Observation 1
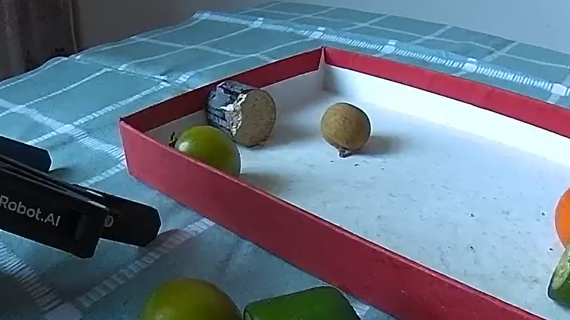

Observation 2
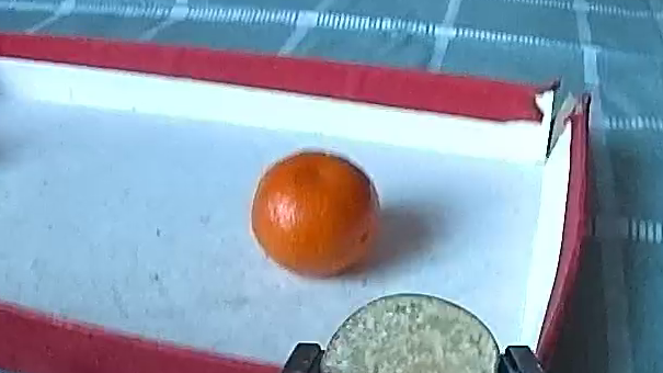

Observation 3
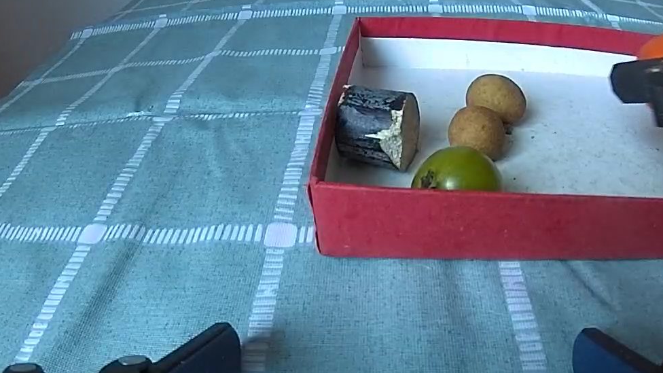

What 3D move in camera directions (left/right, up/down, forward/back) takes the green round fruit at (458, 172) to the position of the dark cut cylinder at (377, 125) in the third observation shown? 3.0 cm to the left / 2.2 cm up / 3.3 cm forward
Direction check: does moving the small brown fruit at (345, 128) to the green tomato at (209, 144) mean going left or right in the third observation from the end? Left
